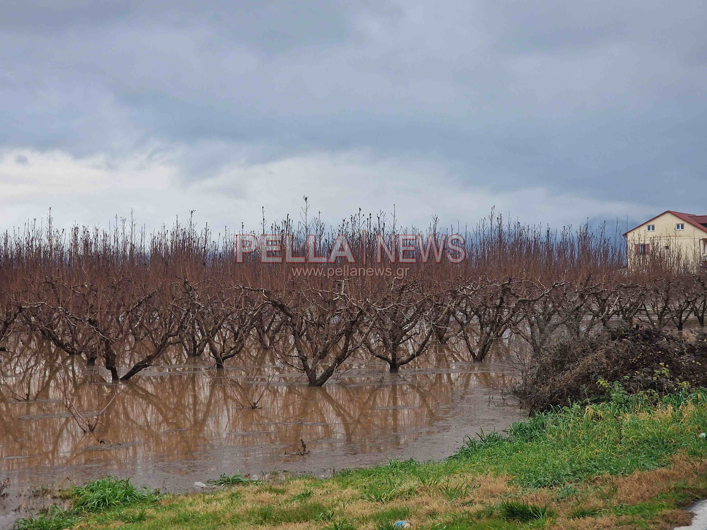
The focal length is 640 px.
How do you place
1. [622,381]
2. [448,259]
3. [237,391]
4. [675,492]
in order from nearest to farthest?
[675,492] < [622,381] < [237,391] < [448,259]

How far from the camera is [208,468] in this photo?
27.0 feet

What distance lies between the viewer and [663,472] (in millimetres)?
5844

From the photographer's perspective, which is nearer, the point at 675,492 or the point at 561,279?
the point at 675,492

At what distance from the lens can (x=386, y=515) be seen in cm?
541

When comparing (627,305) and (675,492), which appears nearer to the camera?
(675,492)

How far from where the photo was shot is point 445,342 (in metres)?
21.7

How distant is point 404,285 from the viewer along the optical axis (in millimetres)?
16375

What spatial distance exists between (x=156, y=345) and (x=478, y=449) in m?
10.3

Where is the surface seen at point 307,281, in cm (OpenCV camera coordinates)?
(-118, 43, 1659)

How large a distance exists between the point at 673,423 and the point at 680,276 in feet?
74.7

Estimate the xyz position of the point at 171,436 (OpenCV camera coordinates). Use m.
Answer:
(-2.86, 2.68, 10.10)

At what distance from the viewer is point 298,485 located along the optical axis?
6.95 meters

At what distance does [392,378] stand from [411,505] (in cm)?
942

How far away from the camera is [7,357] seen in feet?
60.2

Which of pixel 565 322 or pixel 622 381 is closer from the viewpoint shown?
pixel 622 381

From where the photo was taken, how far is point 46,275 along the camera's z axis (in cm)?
2147

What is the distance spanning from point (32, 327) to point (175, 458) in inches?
478

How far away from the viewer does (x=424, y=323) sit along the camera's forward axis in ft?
91.0

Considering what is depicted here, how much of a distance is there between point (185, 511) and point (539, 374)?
21.7 ft

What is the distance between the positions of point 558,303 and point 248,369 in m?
9.33

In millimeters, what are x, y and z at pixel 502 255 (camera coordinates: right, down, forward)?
(6734, -419, 29094)

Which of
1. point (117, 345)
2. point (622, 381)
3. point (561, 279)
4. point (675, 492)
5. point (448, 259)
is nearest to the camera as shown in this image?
point (675, 492)
